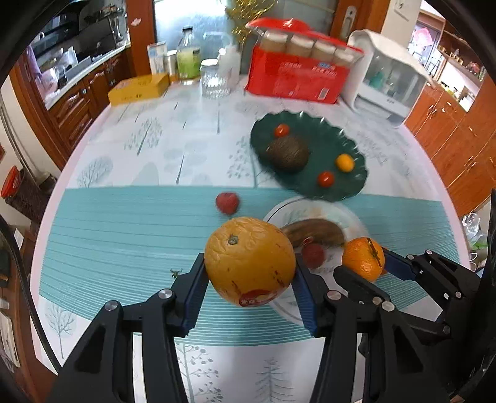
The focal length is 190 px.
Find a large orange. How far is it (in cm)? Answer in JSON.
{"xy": [250, 262], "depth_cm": 8.5}
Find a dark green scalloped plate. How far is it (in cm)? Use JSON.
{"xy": [326, 140], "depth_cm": 38.0}
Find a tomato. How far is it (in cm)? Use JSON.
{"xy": [326, 178], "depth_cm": 29.8}
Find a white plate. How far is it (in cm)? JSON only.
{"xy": [295, 209], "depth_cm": 29.3}
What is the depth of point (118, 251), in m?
0.23
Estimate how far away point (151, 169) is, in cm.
30.8
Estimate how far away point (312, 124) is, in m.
0.39
